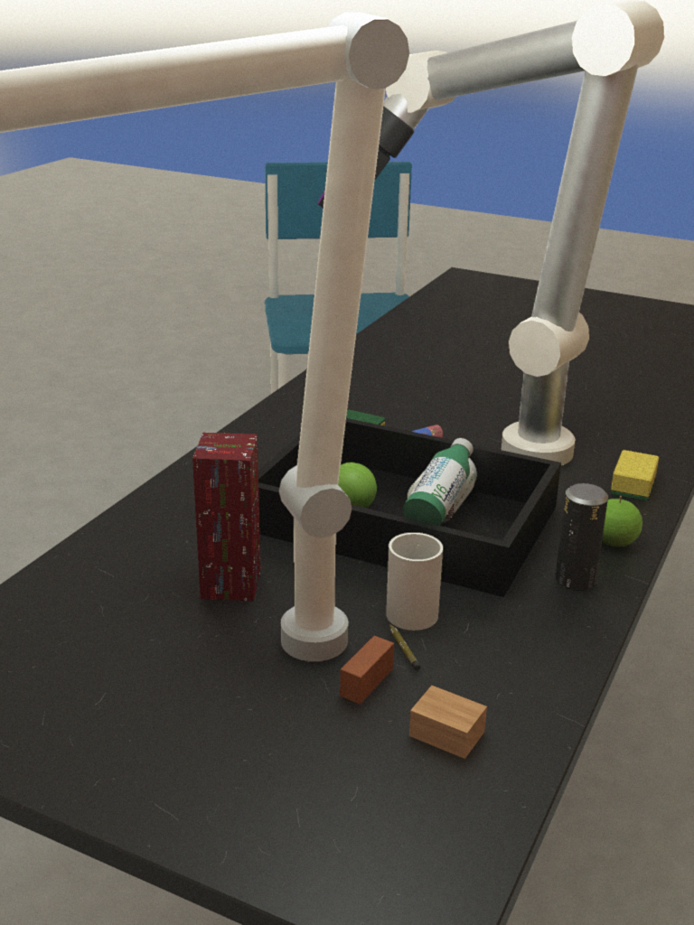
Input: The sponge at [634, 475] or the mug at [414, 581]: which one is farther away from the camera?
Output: The sponge is deeper.
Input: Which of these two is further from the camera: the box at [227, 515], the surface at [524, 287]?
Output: That would be the surface at [524, 287].
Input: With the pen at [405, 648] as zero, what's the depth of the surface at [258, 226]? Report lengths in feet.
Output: Roughly 14.4 feet farther from the camera.
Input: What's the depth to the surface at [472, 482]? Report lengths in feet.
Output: Maybe 5.2 feet.
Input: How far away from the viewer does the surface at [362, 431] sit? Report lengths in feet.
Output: Around 5.5 feet.
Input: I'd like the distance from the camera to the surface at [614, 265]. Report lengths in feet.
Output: I'd estimate 16.9 feet.
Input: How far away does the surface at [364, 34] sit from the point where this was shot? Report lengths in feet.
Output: The depth is 3.2 feet.
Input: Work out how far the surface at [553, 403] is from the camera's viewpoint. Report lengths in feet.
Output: I'd estimate 5.5 feet.
